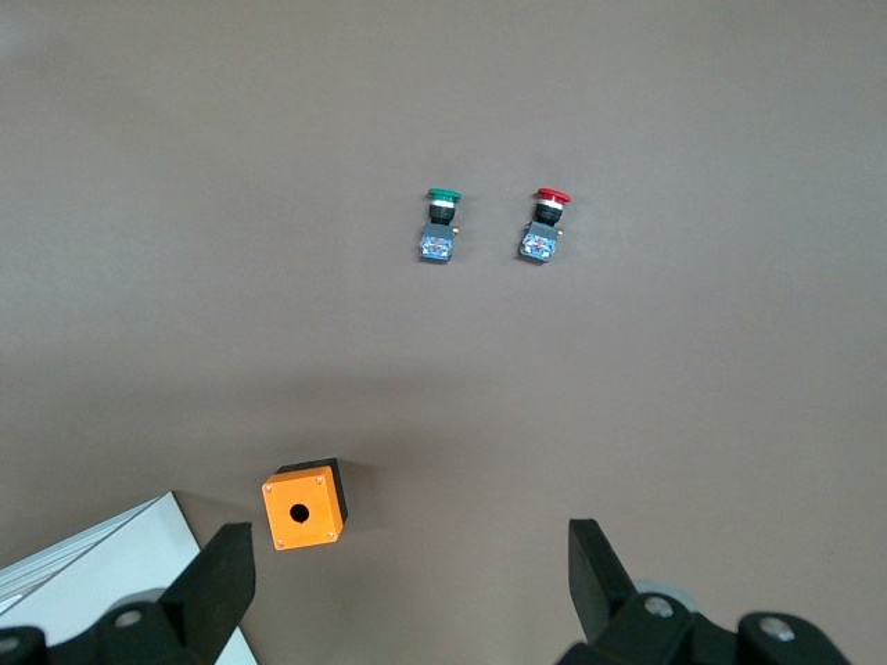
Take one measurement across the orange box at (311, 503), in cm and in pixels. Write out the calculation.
Physical span ~ 8.3 cm
Endpoints: (268, 512), (342, 497)
Span in pixels = sqrt((342 - 268)**2 + (512 - 497)**2) = 76 px
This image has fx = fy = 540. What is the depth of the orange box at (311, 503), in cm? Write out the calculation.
Depth = focal length * physical span / span in pixels = 540 * 8.3 / 76 = 59.0 cm
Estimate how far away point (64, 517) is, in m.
0.669
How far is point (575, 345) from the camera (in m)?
0.631
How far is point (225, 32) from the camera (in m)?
0.607
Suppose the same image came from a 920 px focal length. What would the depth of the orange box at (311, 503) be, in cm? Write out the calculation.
Depth = focal length * physical span / span in pixels = 920 * 8.3 / 76 = 100.5 cm
